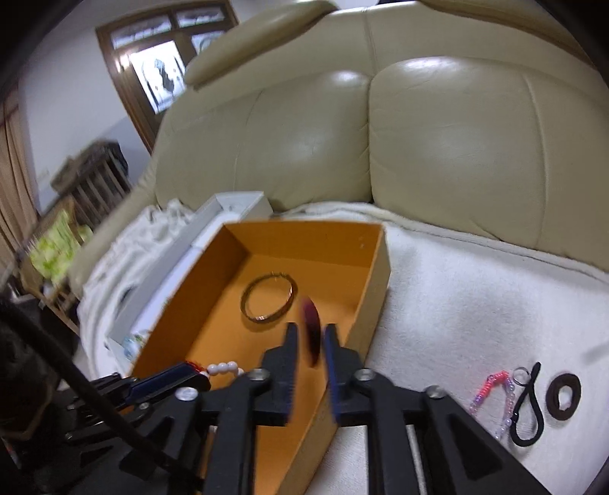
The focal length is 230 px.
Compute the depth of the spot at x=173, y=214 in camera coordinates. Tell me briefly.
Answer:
About 19.8 in.
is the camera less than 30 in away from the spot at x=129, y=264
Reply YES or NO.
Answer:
YES
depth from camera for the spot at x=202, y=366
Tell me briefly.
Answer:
Roughly 8.8 in.
